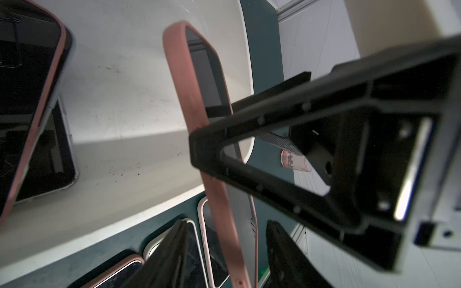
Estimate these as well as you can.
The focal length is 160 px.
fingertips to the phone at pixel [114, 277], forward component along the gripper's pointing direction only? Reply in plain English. The phone at pixel [114, 277] is 27 mm ahead.
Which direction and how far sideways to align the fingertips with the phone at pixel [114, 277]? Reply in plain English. 119 mm left, more or less.
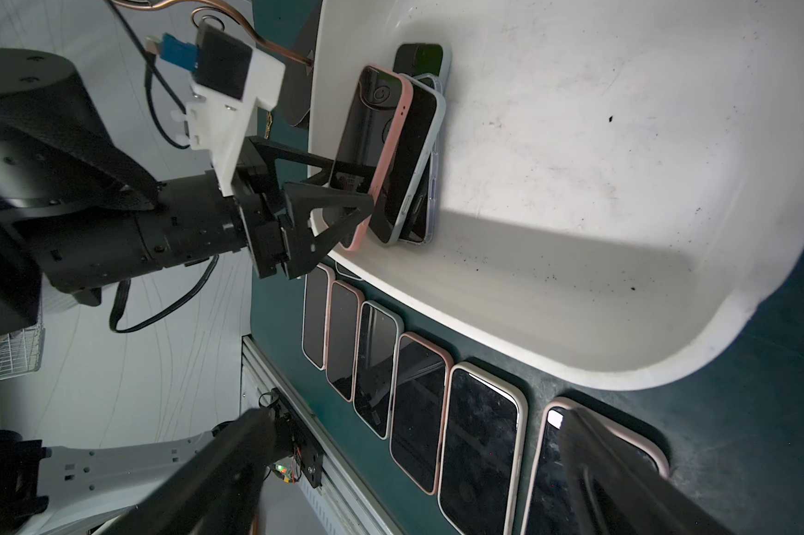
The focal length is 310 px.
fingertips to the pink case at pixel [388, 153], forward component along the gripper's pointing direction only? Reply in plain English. The pink case at pixel [388, 153] is 220 mm ahead.
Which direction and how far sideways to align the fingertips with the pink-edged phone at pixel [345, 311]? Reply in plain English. 89 mm left, more or less.
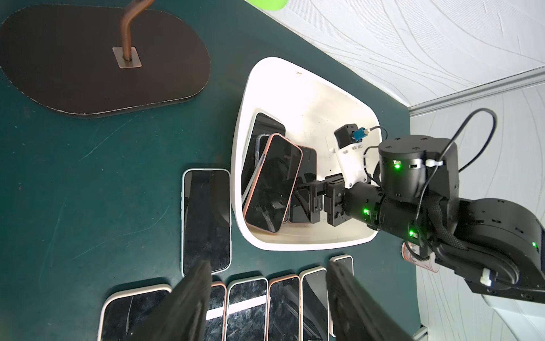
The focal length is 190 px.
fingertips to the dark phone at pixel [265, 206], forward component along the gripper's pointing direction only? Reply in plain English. The dark phone at pixel [265, 206] is 180 mm ahead.
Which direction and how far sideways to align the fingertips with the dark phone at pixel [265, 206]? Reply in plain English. 6 mm left, more or less.
